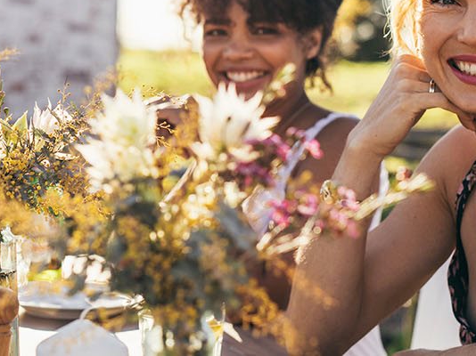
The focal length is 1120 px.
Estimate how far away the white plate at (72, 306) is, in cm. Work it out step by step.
Opposite edges: (19, 292), (131, 305)
Actual size ≈ 26.2 cm
Size in pixels = √((131 − 19)² + (305 − 292)²) = 113 px
Distance from the camera = focal length × actual size ÷ size in pixels = 1120 × 26.2 ÷ 113 = 259.7 cm
